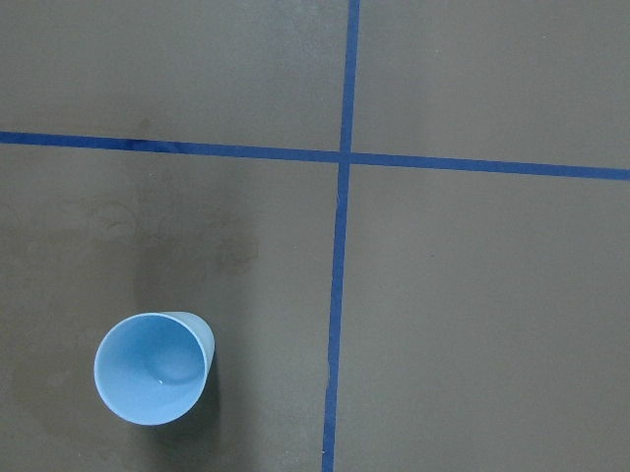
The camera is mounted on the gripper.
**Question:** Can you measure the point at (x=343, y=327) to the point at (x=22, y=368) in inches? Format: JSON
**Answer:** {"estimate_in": 11.1}

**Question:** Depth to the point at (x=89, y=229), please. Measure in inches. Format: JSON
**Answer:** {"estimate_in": 15.7}

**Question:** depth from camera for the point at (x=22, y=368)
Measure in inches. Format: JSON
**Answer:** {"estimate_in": 15.5}

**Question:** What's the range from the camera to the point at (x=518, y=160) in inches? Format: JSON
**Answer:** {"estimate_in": 16.3}

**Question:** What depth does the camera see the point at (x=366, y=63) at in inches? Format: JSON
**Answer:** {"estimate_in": 16.2}

